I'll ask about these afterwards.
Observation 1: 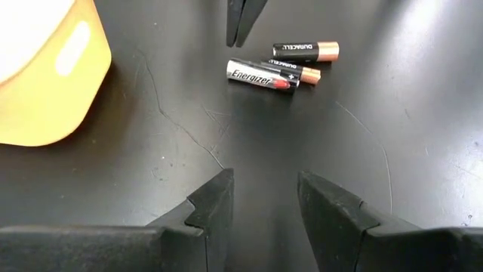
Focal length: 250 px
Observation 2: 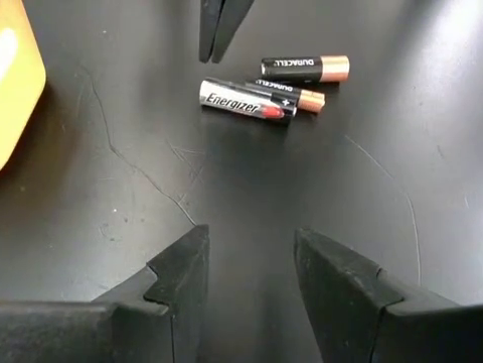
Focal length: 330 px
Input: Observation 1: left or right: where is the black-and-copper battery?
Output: right
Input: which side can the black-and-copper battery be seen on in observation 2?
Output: right
